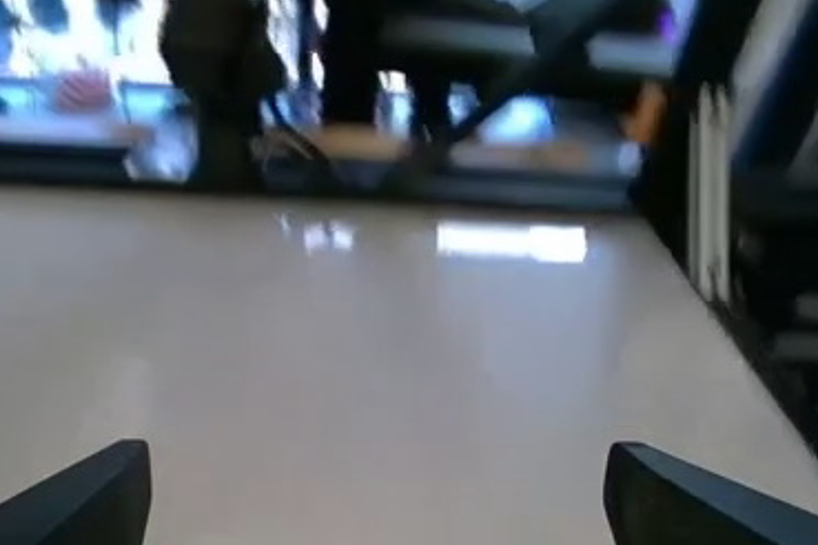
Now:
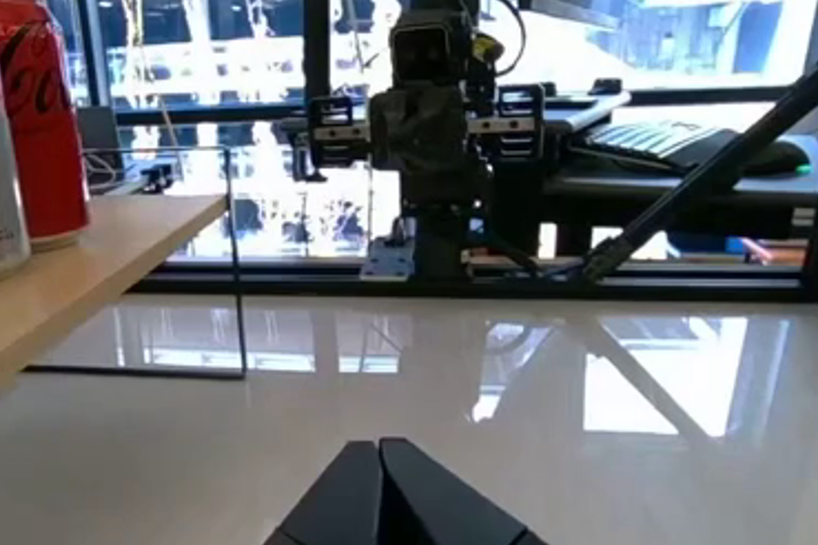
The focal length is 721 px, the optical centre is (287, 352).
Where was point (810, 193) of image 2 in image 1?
[665, 78]
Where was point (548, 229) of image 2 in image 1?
[394, 81]
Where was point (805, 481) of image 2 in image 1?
[558, 518]
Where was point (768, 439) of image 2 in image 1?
[534, 447]
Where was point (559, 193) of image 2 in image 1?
[397, 48]
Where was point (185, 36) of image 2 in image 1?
out of view
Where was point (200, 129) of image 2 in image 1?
out of view
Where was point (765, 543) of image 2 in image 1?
out of view
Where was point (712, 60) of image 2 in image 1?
out of view
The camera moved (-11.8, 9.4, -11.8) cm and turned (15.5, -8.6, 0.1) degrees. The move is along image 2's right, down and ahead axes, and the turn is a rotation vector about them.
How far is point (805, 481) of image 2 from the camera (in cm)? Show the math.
Match in image 1: (558, 518)
Lens distortion: small
Without the rotation = (558, 518) rotated by (-15.5, 8.6, -0.1) degrees = (732, 766)
Parallax in y = 766 - 481 = 285 px
Pixels from centre = 766 - 352 = 414 px
Depth = (focal length * move down - pixels from centre * move ahead) / parallax = (721 * 9.4 - 414 * (-11.8)) / 285 = (6777.4 - (-4885.2)) / 285 = 11662.6 / 285 = 40.9 cm
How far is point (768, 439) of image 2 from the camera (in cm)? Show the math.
Match in image 1: (534, 447)
Lens distortion: small
Without the rotation = (534, 447) rotated by (-15.5, 8.6, -0.1) degrees = (690, 673)
Parallax in y = 673 - 439 = 234 px
Pixels from centre = 673 - 352 = 321 px
Depth = (focal length * move down - pixels from centre * move ahead) / parallax = (721 * 9.4 - 321 * (-11.8)) / 234 = (6777.4 - (-3787.8)) / 234 = 10565.2 / 234 = 45.2 cm
